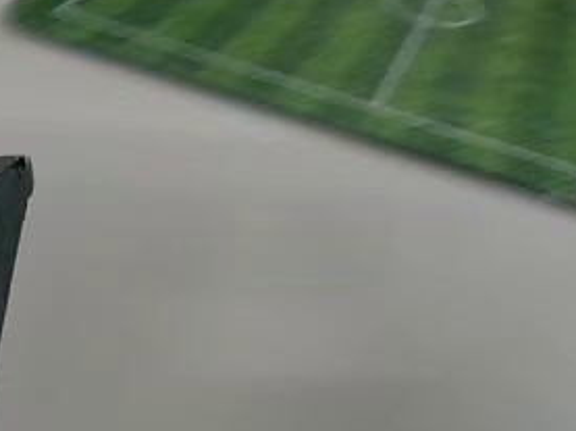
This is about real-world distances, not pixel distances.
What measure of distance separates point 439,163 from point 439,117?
0.82 inches

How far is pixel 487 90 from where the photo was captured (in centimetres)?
24.4

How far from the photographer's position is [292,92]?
228 mm

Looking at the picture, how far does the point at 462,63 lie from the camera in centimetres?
25.5

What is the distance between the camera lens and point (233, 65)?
0.771ft

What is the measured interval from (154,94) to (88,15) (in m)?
0.046

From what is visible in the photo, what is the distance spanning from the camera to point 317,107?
8.81 inches

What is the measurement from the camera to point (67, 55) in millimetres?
231

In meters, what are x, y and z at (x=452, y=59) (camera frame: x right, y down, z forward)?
(0.051, -0.049, 0.257)

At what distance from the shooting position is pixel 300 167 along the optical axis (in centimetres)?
20.4

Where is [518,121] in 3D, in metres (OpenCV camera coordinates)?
(0.065, -0.027, 0.232)

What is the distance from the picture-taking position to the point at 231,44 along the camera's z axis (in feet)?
0.804

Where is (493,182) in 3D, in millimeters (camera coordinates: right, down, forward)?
(52, -9, 209)

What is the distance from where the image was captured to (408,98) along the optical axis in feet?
0.768

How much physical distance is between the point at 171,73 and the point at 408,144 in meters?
0.069

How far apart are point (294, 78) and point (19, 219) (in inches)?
5.75
